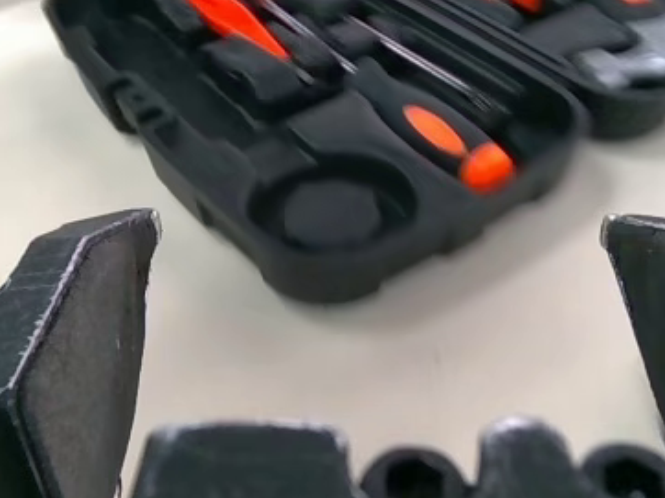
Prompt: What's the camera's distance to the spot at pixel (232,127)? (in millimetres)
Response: 289

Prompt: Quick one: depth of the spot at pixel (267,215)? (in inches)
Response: 9.7

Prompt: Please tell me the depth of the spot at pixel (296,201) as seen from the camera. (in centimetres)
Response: 25.1

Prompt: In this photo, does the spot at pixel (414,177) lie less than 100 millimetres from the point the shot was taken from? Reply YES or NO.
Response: NO.

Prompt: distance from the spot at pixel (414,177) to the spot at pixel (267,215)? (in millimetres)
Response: 52

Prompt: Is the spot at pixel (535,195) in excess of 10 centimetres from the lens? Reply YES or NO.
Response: YES.

